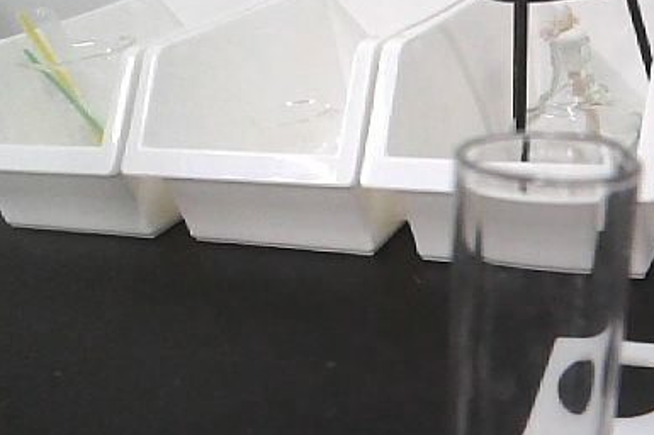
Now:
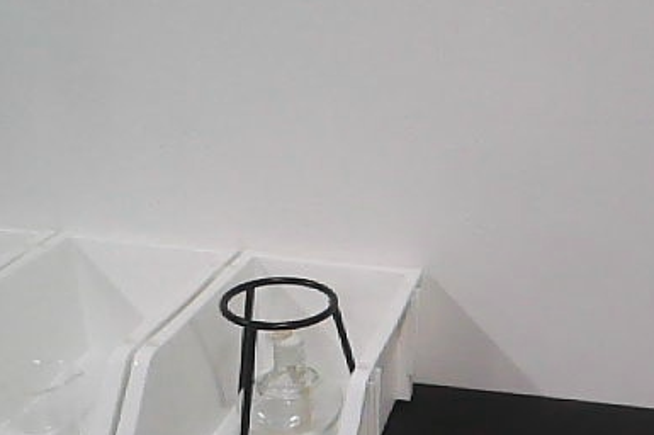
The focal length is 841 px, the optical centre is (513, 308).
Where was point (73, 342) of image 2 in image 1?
[337, 108]
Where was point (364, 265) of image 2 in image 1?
out of view
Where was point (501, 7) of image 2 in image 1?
out of view
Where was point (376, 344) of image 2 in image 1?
out of view
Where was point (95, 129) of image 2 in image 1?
out of view
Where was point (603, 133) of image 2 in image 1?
out of view
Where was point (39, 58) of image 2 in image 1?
out of view
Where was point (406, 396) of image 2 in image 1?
out of view
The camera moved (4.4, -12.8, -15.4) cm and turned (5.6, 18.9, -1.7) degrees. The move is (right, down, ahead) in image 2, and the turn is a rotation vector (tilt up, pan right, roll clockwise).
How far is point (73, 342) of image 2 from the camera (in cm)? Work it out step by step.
Same point in image 1: (337, 108)
Lens distortion: small
Without the rotation = (337, 108) rotated by (-5.6, -18.9, 1.7) degrees = (26, 163)
Disparity in y = 163 - 342 = -179 px
Pixels from centre = 163 - 308 = -145 px
Depth = (focal length * move down - pixels from centre * move ahead) / disparity = (841 * (-12.8) - (-145) * (-15.4)) / (-179) = (-10764.8 - 2233) / (-179) = -12997.8 / (-179) = 72.6 cm
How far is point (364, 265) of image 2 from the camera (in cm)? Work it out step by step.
Same point in image 1: out of view, so can't triangulate
Depth ~ 71.8 cm
